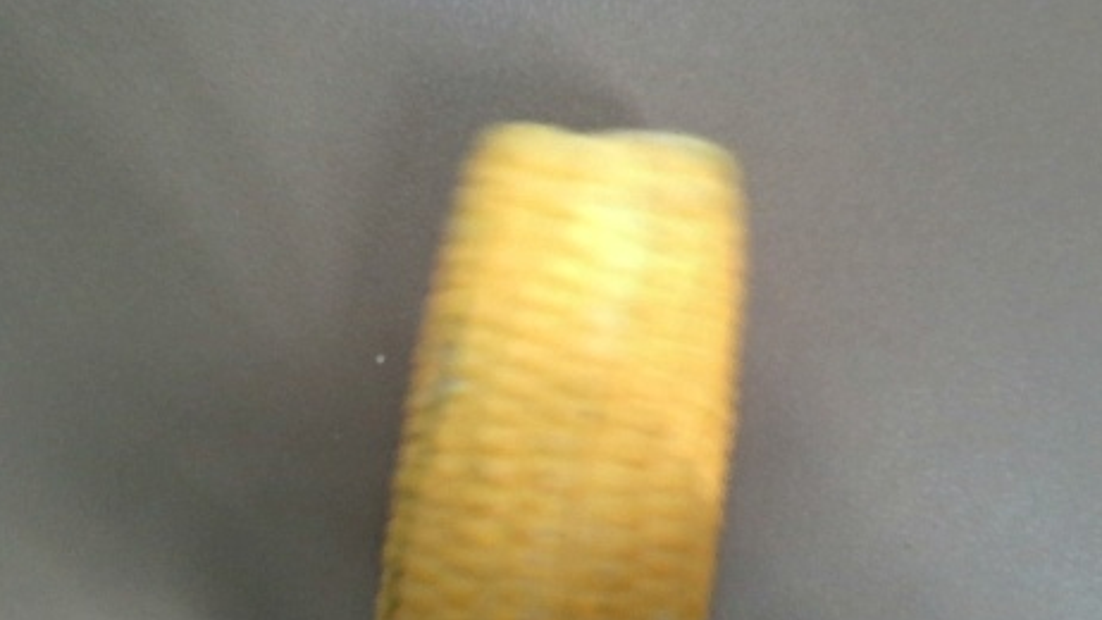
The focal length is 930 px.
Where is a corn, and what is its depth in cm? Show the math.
Position in the image: (556, 499)
Edge pixels: (391, 518), (712, 562)
Apparent size = sqrt((712 - 391)^2 + (562 - 518)^2) = 324 px
Actual size ≈ 4.6 cm
Depth = focal length * actual size / apparent size = 930 * 4.6 / 324 = 13.2 cm
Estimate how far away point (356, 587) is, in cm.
15.9
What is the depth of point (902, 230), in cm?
15.3
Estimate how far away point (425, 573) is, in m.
0.13
